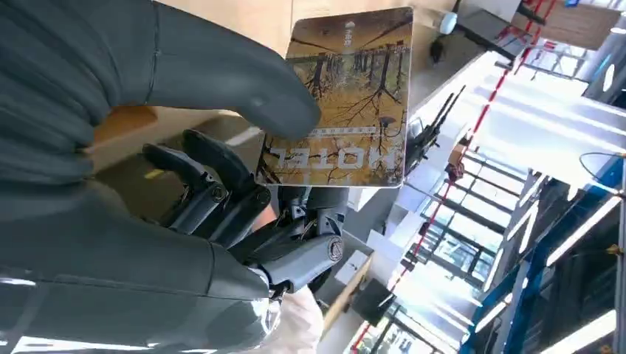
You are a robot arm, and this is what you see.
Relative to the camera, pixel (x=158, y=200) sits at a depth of 389 millimetres.
